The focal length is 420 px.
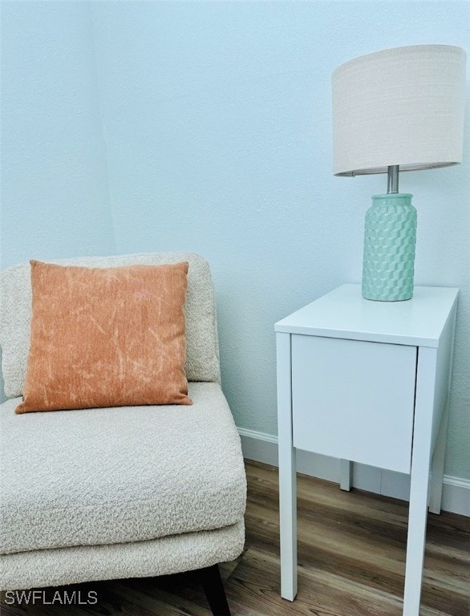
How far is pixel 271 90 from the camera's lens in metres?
1.26

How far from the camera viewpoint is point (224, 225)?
1442 mm

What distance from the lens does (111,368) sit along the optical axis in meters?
1.03

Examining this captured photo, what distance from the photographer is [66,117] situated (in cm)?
149

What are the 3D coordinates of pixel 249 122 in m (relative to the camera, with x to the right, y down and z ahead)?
(0.04, -0.58, 1.31)

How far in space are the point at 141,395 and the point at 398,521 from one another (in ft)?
2.72

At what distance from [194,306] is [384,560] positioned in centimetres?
83

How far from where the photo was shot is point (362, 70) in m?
0.84

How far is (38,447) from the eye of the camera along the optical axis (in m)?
0.88

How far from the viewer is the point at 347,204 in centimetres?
122

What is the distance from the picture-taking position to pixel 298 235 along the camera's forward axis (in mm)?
1313

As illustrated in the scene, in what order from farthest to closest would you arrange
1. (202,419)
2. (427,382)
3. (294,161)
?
(294,161), (202,419), (427,382)

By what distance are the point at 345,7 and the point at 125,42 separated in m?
0.79

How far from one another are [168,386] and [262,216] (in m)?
0.64

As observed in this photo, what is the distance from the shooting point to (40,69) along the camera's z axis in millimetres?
1388

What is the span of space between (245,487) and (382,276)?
565 millimetres

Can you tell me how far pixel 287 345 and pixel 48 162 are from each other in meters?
1.09

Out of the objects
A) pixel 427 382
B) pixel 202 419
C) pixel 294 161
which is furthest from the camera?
pixel 294 161

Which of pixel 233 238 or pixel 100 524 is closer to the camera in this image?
pixel 100 524

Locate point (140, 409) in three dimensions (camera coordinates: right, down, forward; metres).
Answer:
(-0.23, 0.25, 1.03)

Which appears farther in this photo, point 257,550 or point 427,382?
point 257,550

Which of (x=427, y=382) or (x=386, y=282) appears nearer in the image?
(x=427, y=382)

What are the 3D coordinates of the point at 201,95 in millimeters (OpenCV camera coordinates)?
(-108, -691, 1381)
